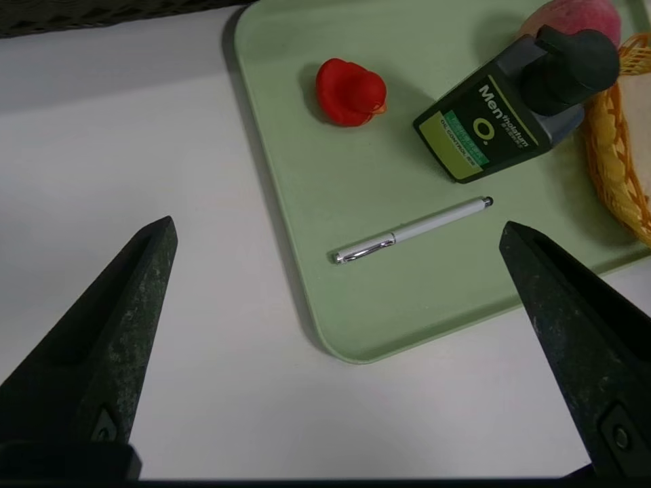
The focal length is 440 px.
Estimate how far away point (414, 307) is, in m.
0.325
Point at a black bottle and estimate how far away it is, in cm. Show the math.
Pixel: (510, 112)
Opposite edges: (441, 163), (608, 38)
Span in pixels = √((608 − 441)² + (163 − 38)²) = 209 px
True span ≈ 13.3 cm
Depth = focal length × true span / span in pixels = 440 × 13.3 / 209 = 28.0 cm
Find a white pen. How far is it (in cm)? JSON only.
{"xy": [413, 229], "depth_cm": 32.9}
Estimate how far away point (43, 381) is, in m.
0.069
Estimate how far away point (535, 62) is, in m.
0.236
